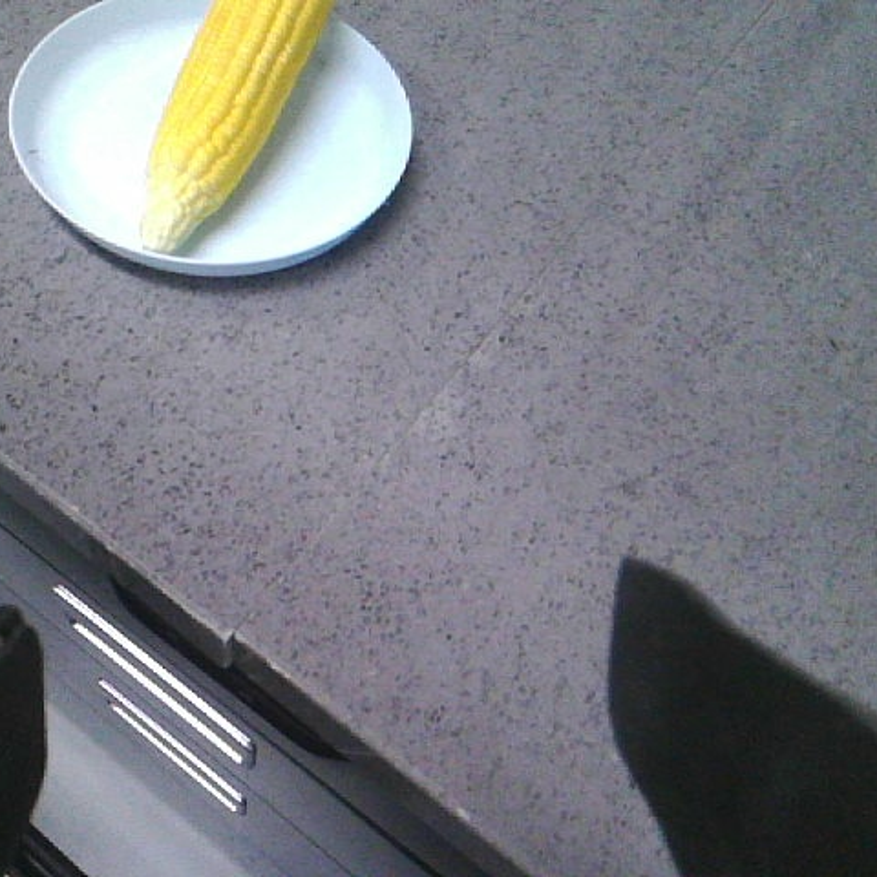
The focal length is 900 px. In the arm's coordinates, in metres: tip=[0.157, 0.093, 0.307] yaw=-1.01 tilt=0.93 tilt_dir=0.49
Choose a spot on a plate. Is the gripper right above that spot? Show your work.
Plate: at (92, 90)
Where the gripper would land: (282, 861)
Error right in the image ≈ -0.095 m
Error up in the image ≈ 0.335 m
Image right, in the arm's axes = (cos(yaw), sin(yaw)) = (cos(-1.01), sin(-1.01)) = (0.532, -0.847)
Image up, in the arm's axes = (-sin(yaw), cos(yaw)) = (0.847, 0.532)
Move = error right · image right + error up · image up = -0.095 · (0.532, -0.847) + 0.335 · (0.847, 0.532) = (0.233, 0.259) m
Target = tip + move = (0.157, 0.093) + (0.233, 0.259) = (0.390, 0.352) m
Length of the move = √(0.233² + 0.259²) = 0.348 m
Lined up (within 0.02 m)? 0.348 ≥ 0.02, so no
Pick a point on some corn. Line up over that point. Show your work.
Corn: at (245, 59)
Where the gripper would land: (282, 861)
Error right in the image ≈ -0.021 m
Error up in the image ≈ 0.304 m
Image right, in the arm's axes = (cos(yaw), sin(yaw)) = (cos(-1.01), sin(-1.01)) = (0.532, -0.847)
Image up, in the arm's axes = (-sin(yaw), cos(yaw)) = (0.847, 0.532)
Move = error right · image right + error up · image up = -0.021 · (0.532, -0.847) + 0.304 · (0.847, 0.532) = (0.246, 0.180) m
Target = tip + move = (0.157, 0.093) + (0.246, 0.180) = (0.403, 0.273) m
Length of the move = √(0.246² + 0.180²) = 0.305 m
Lined up already (within 0.02 m)? 0.305 ≥ 0.02, so no
